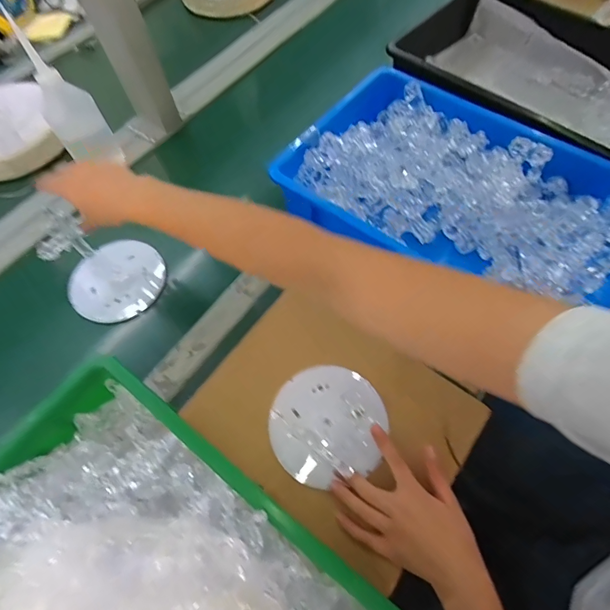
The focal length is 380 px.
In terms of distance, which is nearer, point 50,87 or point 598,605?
point 598,605

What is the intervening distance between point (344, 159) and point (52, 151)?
1.651 feet

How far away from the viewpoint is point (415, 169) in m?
0.517

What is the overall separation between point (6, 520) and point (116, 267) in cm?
32.1

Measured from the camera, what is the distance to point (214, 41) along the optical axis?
0.896m

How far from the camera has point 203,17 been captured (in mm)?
867

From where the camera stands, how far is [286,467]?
1.340ft

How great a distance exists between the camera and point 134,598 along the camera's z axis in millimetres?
243

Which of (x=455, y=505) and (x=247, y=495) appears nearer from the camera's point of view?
(x=247, y=495)

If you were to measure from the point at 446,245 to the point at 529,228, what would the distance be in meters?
0.098

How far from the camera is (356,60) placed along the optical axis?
3.452 ft

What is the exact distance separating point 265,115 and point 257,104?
48 millimetres

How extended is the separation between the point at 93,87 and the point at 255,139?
1.283ft

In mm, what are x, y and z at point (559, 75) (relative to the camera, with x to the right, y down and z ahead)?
(440, -396, 650)

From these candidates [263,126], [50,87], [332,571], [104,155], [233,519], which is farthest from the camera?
[263,126]

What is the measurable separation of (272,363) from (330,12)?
101.1cm

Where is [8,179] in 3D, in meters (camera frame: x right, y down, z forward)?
(-0.510, -0.215, 0.647)

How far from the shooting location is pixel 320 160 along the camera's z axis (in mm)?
513

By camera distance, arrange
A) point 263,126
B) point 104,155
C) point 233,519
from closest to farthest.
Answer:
point 233,519, point 104,155, point 263,126

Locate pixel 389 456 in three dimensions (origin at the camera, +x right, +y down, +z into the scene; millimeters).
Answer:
(88, 158, 393)

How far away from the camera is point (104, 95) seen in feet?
2.903

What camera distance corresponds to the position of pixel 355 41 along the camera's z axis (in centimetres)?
101.8

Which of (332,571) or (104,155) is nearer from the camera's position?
(332,571)
